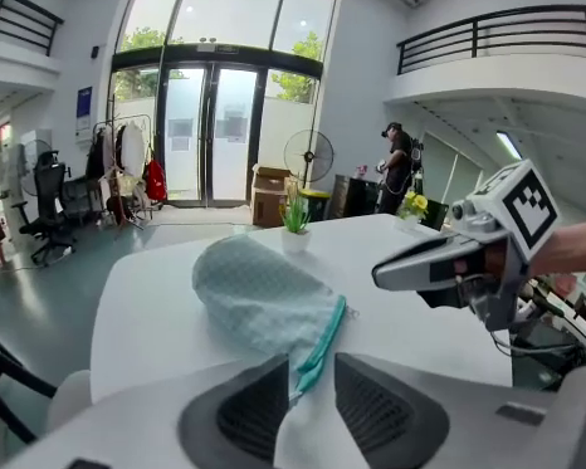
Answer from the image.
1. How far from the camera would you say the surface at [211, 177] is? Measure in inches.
121.0 inches from the camera.
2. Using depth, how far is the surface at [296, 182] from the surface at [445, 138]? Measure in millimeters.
Around 3685 millimeters, point to point.
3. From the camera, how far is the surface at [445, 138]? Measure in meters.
Approximately 3.357 meters.
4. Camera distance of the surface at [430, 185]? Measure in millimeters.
Maybe 3790 millimeters.
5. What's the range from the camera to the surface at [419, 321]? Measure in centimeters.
23.4 centimeters.
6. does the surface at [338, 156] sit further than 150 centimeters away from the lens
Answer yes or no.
yes
